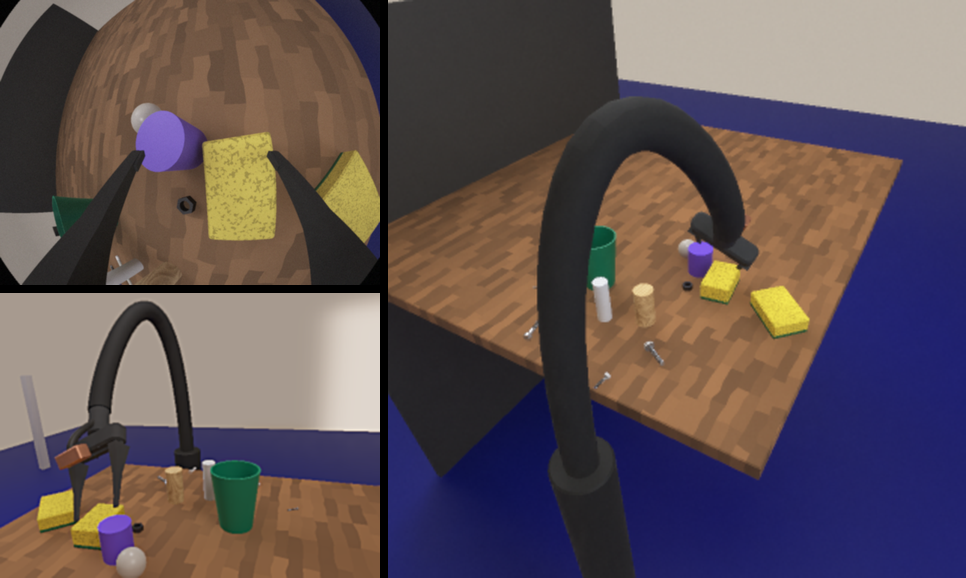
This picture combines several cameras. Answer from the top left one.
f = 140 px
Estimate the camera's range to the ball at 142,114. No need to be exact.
0.15 m.

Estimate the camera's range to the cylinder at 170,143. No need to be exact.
0.11 m.

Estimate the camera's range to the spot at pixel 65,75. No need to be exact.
0.50 m.

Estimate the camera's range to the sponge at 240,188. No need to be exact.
0.10 m.

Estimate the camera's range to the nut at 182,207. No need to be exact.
0.15 m.

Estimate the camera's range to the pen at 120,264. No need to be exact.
0.19 m.

